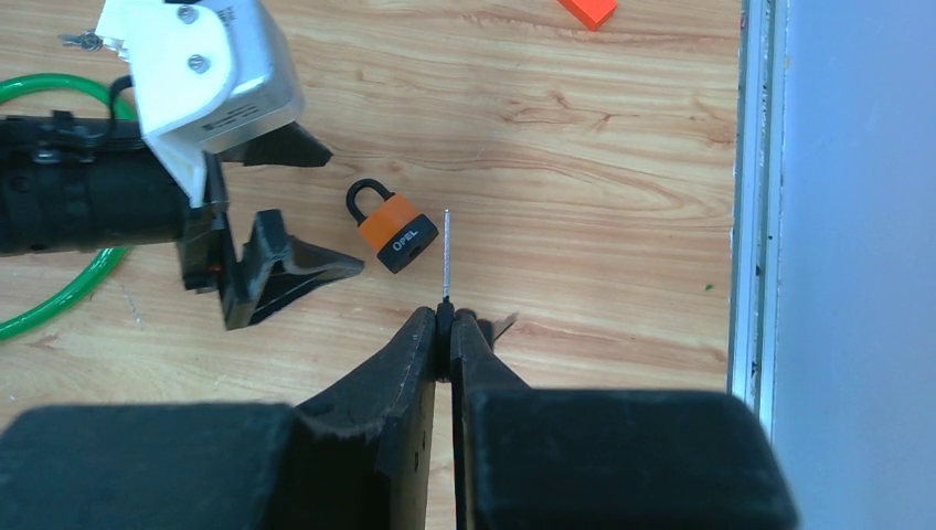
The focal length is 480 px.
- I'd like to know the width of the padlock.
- 4.2cm.
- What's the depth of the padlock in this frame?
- 33.9cm.
